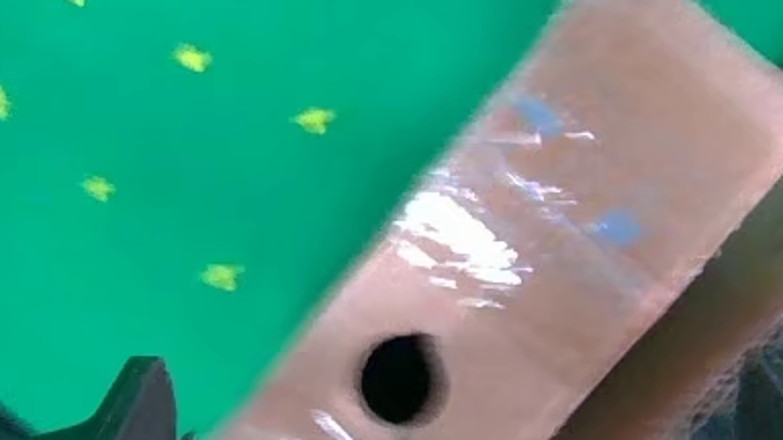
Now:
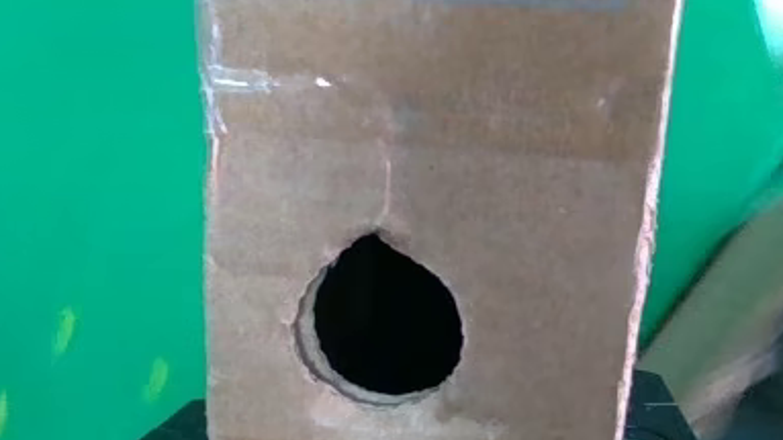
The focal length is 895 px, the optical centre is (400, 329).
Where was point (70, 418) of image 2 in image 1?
[128, 77]
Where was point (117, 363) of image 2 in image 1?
[193, 11]
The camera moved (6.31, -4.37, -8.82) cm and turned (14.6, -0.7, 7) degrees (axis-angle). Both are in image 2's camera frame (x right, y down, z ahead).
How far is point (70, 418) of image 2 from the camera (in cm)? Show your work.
Same point in image 1: (128, 77)
Lens distortion: small
Corrected for the turn = (128, 77) rotated by (-14.6, 0.7, -7) degrees = (135, 344)
Disparity in y = 344 - 418 = -74 px
Pixels from centre = 344 - 329 = 15 px
Depth = (focal length * move down - pixels from centre * move ahead) / disparity = (895 * (-4.37) - 15 * (-8.82)) / (-74) = (-3911.15 - (-132.3)) / (-74) = -3778.85 / (-74) = 51.1 cm
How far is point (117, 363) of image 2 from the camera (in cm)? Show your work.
Same point in image 1: (193, 11)
Lens distortion: small
Corrected for the turn = (193, 11) rotated by (-14.6, 0.7, -7) degrees = (193, 276)
Disparity in y = 276 - 363 = -87 px
Pixels from centre = 276 - 329 = -53 px
Depth = (focal length * move down - pixels from centre * move ahead) / disparity = (895 * (-4.37) - (-53) * (-8.82)) / (-87) = (-3911.15 - 467.46) / (-87) = -4378.61 / (-87) = 50.3 cm
